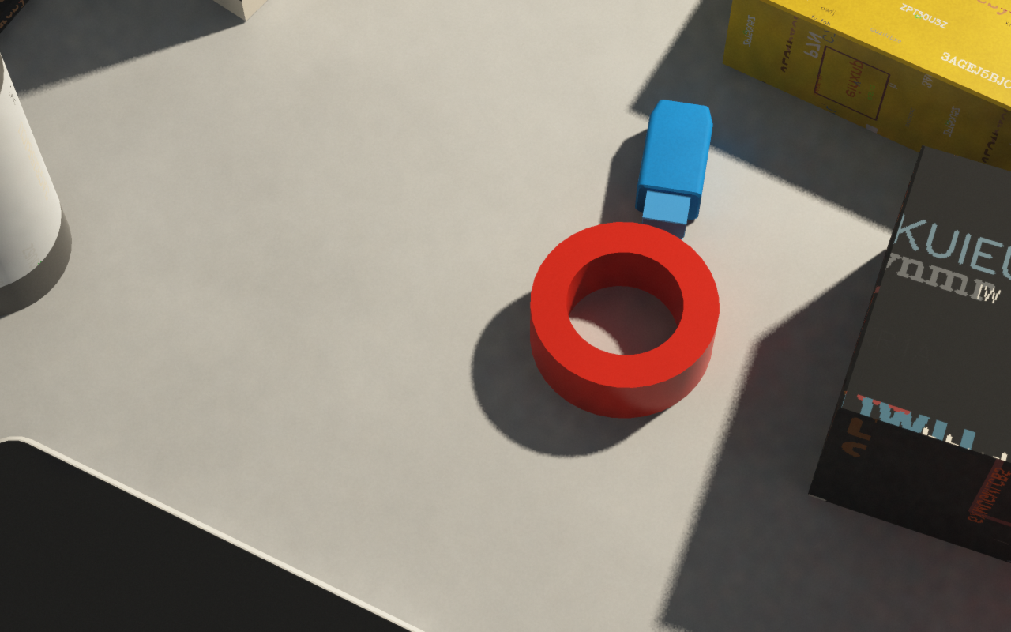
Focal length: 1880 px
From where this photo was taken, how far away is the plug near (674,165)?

0.540 m.

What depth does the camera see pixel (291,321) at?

0.533 m.

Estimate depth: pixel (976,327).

0.470 m.

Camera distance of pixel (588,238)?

0.523 m.

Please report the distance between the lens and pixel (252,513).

0.505 m.

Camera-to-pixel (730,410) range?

0.519 m.

